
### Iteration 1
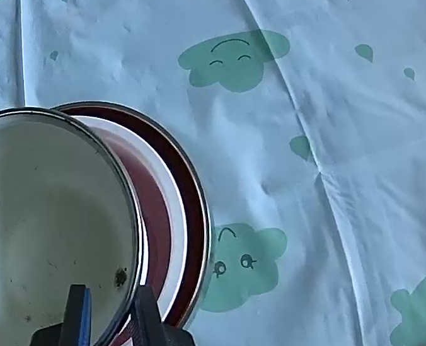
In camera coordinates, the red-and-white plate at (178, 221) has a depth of 14.4 cm.

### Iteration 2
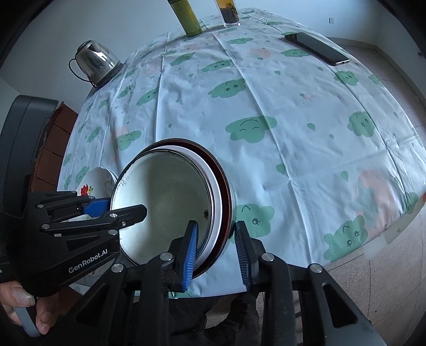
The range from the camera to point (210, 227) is 10.6 cm.
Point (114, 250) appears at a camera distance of 8.5 cm.
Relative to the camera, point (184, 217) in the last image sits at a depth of 16.1 cm.
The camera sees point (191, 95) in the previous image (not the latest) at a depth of 22.9 cm.
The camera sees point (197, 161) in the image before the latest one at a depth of 21.6 cm.
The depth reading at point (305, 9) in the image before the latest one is 23.5 cm.
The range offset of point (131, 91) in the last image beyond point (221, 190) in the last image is 24.0 cm.
